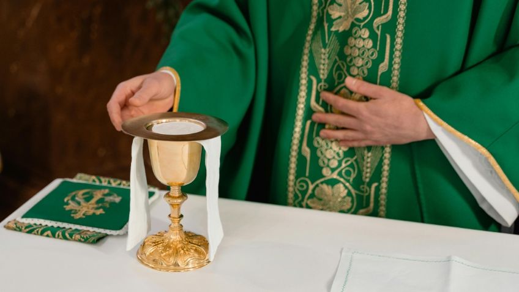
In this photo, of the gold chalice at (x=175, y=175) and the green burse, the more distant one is the green burse.
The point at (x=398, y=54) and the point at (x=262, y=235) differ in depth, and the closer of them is the point at (x=262, y=235).
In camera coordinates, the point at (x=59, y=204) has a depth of 4.7 feet.
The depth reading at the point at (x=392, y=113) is 5.2 feet.
